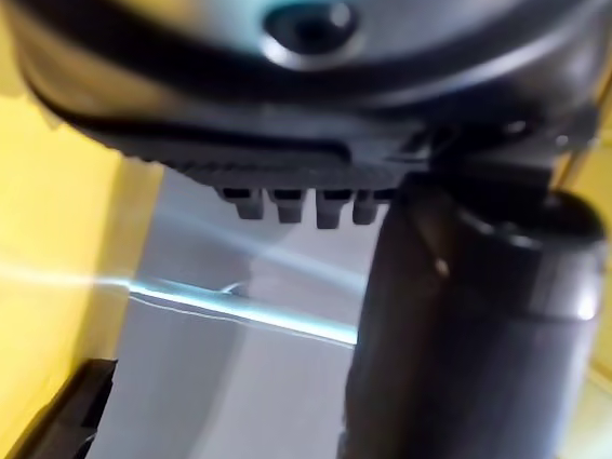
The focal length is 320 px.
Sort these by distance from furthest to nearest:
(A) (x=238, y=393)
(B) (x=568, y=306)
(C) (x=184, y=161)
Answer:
(A) (x=238, y=393) → (C) (x=184, y=161) → (B) (x=568, y=306)

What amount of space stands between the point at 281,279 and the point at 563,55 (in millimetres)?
657

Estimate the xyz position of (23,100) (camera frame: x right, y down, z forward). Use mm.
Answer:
(-154, -70, 184)

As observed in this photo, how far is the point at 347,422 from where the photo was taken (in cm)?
7.5

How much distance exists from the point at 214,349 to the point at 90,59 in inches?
27.19

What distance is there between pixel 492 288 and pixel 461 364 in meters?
0.013

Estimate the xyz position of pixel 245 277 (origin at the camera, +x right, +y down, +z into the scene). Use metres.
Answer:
(-0.127, 0.102, 0.682)

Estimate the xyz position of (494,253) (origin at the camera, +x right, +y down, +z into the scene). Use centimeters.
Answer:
(2.8, 0.4, 4.7)

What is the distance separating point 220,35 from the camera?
50 millimetres

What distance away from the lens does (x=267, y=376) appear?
67.1 centimetres

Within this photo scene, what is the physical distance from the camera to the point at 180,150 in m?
0.064

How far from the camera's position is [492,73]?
0.169 ft

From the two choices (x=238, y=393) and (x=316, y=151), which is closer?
(x=316, y=151)

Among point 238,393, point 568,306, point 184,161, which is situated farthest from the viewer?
point 238,393

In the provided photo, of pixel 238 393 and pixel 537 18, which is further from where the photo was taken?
pixel 238 393

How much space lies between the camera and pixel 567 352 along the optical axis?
46mm

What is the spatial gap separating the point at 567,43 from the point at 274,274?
659mm

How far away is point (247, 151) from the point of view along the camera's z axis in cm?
6.3

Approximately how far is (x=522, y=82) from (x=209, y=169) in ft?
0.195

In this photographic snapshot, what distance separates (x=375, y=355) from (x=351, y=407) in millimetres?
18

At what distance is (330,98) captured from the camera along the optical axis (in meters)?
0.053

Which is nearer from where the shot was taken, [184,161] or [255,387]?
[184,161]

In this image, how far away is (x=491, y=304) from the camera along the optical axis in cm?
4.7
